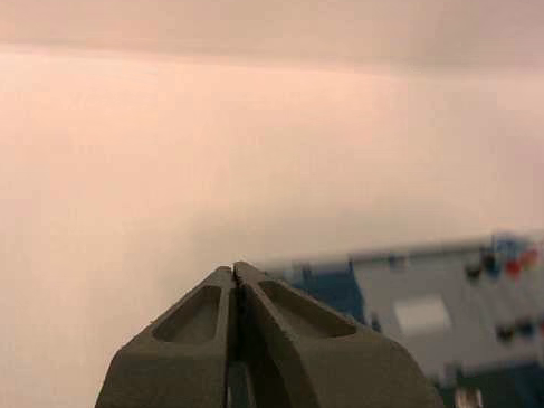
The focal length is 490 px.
Which one is more in the foreground, the point at [433, 8] or the point at [47, 59]?
Answer:
point at [47, 59]
How far away from the viewer does the point at [84, 388] sit? In centimeters, please. Round it.
Answer:
38
What distance separates the point at [177, 386] from the camera? In centimeters, please. Round it.
Answer:
7
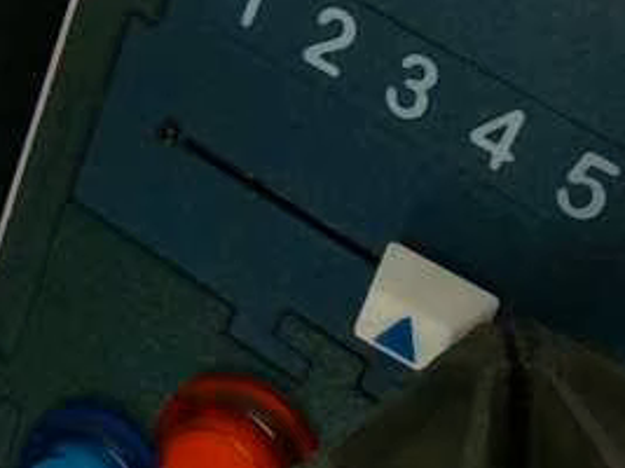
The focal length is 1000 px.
Which one is more in the foreground, the point at [228, 373] or the point at [558, 221]?
Answer:
point at [558, 221]
How far away from the viewer does the point at [122, 448] sit? In centimeters, please. Round it.
Answer:
19
What distance separates the point at [459, 83] from the camera? In centimeters, please. Round it.
Answer:
14
